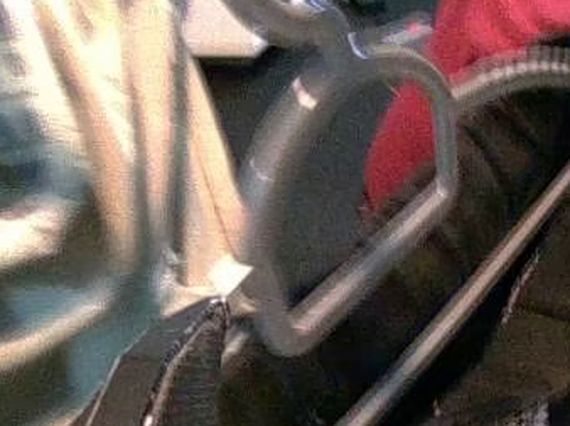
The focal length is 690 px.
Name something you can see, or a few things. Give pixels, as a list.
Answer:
- silver hanger (344,165)

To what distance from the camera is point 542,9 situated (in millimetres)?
992

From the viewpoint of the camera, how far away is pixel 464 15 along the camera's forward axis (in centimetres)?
105.7

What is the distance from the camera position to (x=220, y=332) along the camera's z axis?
106 mm

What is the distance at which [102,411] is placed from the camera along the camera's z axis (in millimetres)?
84
